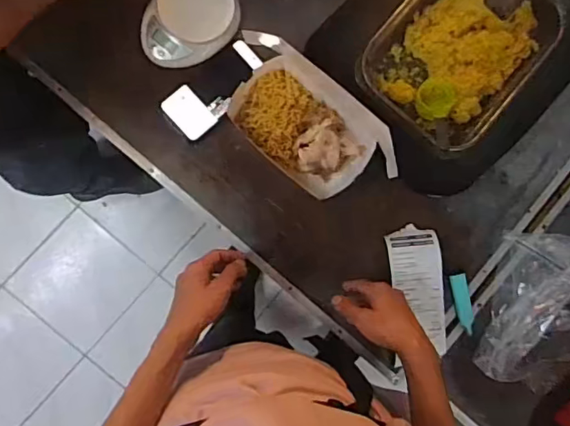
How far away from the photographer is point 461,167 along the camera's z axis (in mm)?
788

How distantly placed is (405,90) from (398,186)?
144 millimetres

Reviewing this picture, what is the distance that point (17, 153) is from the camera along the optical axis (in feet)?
2.892

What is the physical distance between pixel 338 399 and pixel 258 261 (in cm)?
27.8

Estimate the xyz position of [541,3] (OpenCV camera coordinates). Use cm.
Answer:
(39.8, -32.6, 78.1)

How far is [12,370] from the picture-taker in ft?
5.201

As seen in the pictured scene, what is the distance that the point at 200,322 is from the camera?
24.88 inches

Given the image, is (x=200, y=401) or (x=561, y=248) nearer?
(x=200, y=401)

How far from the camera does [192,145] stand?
2.586 ft

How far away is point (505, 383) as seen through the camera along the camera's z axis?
0.786 metres

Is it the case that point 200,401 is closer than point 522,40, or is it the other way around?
point 200,401

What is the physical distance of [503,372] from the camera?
2.535 feet

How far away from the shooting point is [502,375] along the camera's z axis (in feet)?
2.539

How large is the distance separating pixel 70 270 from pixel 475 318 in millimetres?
1206

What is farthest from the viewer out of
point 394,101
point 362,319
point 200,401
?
point 394,101

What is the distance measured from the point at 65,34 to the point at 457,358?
744mm

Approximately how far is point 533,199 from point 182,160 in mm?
548

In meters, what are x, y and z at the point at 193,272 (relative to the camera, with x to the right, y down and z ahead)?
(-0.108, 0.072, 0.652)

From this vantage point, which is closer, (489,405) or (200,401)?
(200,401)

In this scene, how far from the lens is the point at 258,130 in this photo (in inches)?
30.17

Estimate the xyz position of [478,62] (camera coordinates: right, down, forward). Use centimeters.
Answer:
(29.7, -23.1, 78.1)

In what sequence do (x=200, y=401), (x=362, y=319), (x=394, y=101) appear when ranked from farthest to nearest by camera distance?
(x=394, y=101)
(x=362, y=319)
(x=200, y=401)

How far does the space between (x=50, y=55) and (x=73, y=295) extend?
0.972m
